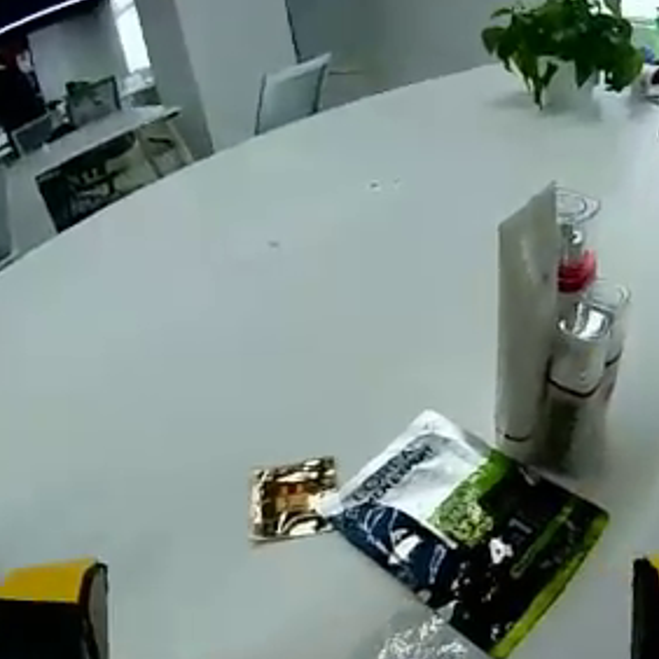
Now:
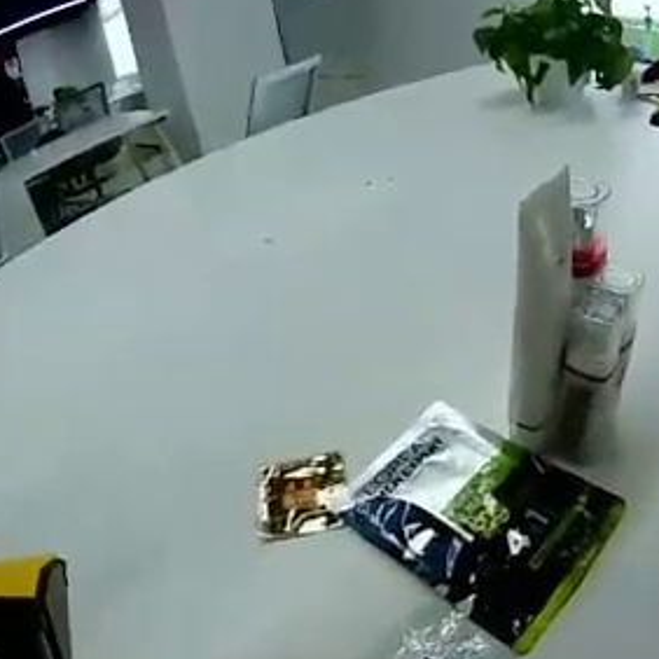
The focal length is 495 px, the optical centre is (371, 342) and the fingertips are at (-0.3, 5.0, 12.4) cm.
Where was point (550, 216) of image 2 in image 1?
[534, 234]
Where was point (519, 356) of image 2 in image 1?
[504, 371]
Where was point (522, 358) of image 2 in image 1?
[507, 373]
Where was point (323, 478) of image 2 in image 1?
[315, 483]
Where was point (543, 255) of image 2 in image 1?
[526, 274]
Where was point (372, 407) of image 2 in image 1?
[368, 413]
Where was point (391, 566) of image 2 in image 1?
[376, 571]
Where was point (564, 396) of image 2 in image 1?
[549, 409]
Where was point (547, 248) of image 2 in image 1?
[531, 267]
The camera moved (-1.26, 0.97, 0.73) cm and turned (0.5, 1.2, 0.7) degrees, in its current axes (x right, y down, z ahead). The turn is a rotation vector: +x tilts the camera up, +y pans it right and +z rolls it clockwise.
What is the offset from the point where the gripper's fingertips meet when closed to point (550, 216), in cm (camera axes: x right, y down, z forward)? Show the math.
Same point in image 1: (534, 234)
Lens distortion: too large to triangulate
Depth by eye ≈ 21.8 cm
Right of the camera ≈ 8.5 cm
Down from the camera ≈ -6.0 cm
Offset = (right, down, depth) - fingertips = (8.5, -6.0, 21.8) - (-0.3, 5.0, 12.4) = (8.8, -11.0, 9.4) cm
If I closed now, would that point be between the fingertips? no
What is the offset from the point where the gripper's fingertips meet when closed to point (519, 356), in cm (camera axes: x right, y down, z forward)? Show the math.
Same point in image 1: (504, 371)
Lens distortion: small
Corrected for the turn = (504, 371) rotated by (-0.5, -1.2, -0.7) degrees = (493, 374)
Disparity in x = 493 - 519 = -26 px
Pixels from centre = 493 - 371 = 122 px
Depth = (focal length * move right - pixels from centre * move ahead) / disparity = (495 * (-1.26) - 122 * 0.73) / (-26) = (-623.7 - 89.06) / (-26) = -712.76 / (-26) = 27.4 cm
Right of the camera ≈ 8.5 cm
Down from the camera ≈ 0.8 cm
Offset = (right, down, depth) - fingertips = (8.5, 0.8, 27.4) - (-0.3, 5.0, 12.4) = (8.8, -4.2, 15.0) cm
If I closed now, would that point be between the fingertips? no
